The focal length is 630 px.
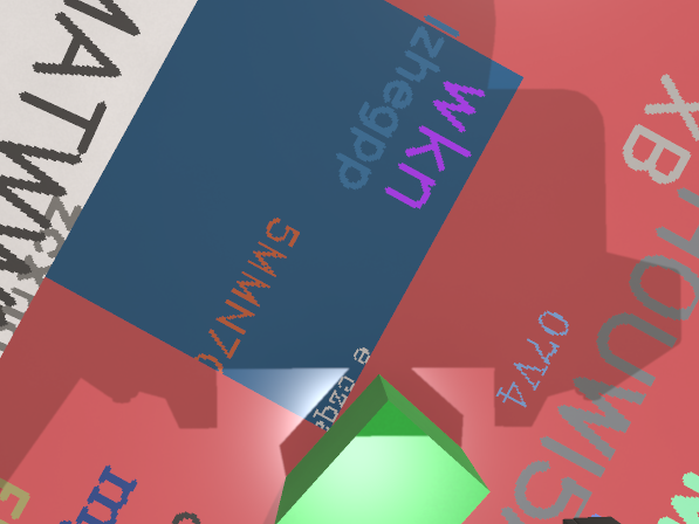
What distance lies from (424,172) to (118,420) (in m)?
0.11

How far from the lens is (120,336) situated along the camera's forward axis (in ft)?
0.59

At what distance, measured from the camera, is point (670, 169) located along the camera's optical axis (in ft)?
0.60

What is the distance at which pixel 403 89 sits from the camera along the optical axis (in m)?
0.18

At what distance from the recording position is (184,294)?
0.18 m

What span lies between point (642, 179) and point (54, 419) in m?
0.18

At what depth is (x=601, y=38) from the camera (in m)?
0.18

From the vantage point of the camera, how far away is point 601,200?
0.598ft

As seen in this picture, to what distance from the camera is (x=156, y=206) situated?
7.08 inches

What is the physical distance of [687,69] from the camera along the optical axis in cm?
18.3

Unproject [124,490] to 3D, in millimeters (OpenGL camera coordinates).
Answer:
(-64, -66, -180)

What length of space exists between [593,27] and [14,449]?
205 millimetres

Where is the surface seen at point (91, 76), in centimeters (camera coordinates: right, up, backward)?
(-7.4, 5.3, -18.0)

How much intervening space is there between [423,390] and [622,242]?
0.233 feet
